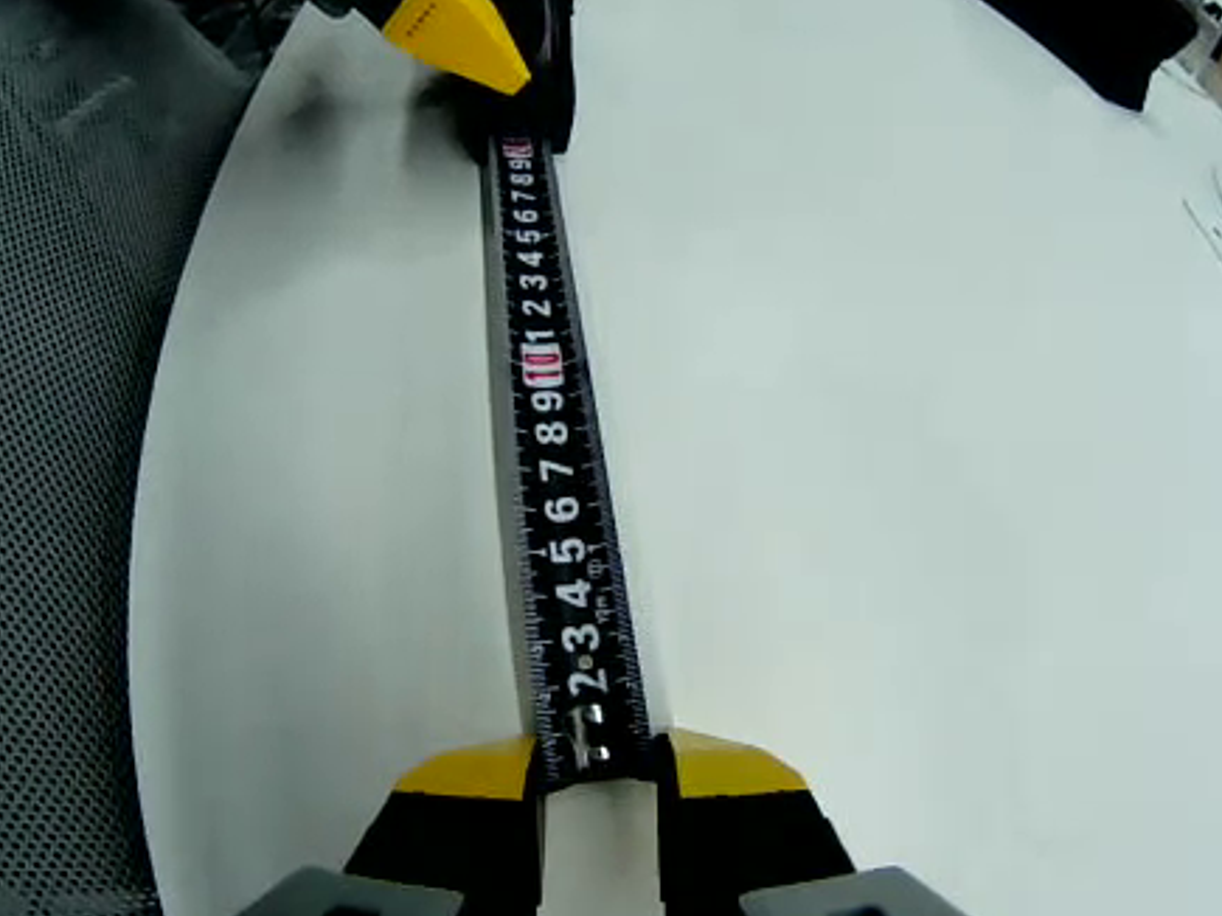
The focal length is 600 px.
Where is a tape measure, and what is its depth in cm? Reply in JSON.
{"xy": [580, 664], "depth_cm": 12.1}
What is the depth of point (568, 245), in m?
0.182
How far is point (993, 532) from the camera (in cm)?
13.9
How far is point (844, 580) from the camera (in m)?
0.136
